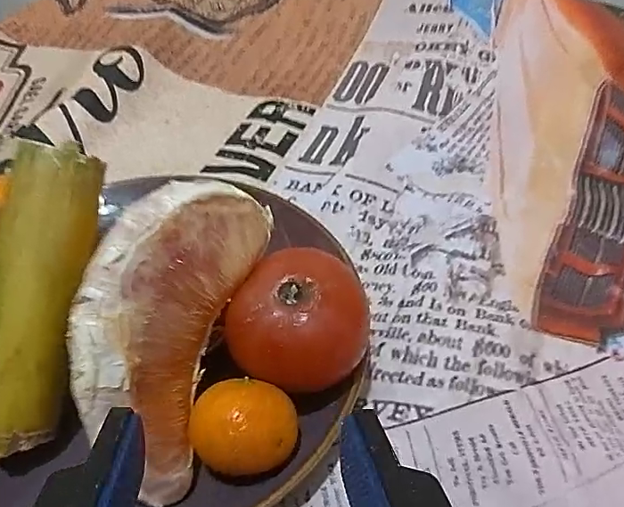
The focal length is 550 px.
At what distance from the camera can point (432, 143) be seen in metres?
0.337

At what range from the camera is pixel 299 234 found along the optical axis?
0.805 feet

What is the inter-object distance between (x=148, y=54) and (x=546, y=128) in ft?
0.937

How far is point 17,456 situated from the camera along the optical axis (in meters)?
0.173

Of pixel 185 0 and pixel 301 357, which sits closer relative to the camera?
pixel 301 357

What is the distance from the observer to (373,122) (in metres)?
0.348

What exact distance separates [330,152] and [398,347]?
0.493 feet

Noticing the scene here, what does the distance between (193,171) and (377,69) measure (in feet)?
0.557

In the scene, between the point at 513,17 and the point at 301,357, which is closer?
the point at 301,357

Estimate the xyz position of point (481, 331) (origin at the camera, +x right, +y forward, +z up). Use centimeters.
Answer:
(7.2, 22.3, -3.2)

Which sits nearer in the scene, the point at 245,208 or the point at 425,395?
the point at 245,208

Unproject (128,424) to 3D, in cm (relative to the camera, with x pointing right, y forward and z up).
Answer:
(-3.6, 10.2, -3.4)

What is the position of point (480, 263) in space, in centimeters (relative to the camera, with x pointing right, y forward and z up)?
(8.1, 25.6, -0.4)

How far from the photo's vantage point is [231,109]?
369 mm

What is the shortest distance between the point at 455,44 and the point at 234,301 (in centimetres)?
32.0

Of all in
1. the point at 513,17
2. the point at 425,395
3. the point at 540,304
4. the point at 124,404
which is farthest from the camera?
the point at 513,17

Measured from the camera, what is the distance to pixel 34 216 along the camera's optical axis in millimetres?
166

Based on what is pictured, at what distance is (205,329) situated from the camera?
0.171 m

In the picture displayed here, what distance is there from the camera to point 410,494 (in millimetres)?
88

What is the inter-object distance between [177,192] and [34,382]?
0.261ft

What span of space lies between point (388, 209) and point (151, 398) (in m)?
0.177

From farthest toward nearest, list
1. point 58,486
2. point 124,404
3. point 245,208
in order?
1. point 245,208
2. point 124,404
3. point 58,486

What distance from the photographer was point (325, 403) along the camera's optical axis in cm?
18.5
